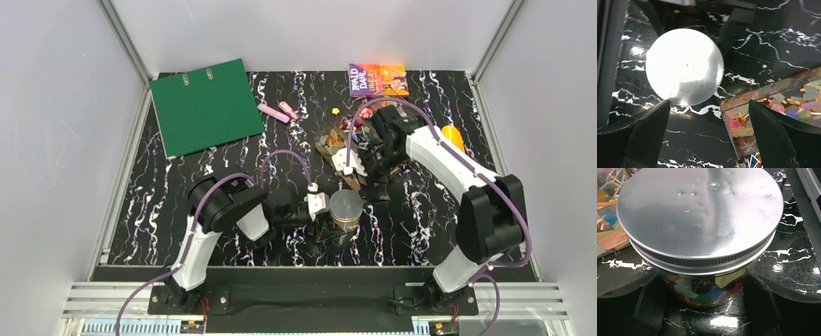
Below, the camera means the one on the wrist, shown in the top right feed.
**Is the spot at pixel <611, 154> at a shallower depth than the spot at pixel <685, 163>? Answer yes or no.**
yes

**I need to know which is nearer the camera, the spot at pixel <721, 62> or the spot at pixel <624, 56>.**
spot at pixel <721, 62>

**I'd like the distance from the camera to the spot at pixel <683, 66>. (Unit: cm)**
14.7

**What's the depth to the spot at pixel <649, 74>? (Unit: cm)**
14.8

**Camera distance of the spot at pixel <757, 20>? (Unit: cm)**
23.7

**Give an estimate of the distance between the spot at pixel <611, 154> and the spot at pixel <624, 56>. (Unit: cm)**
22.4

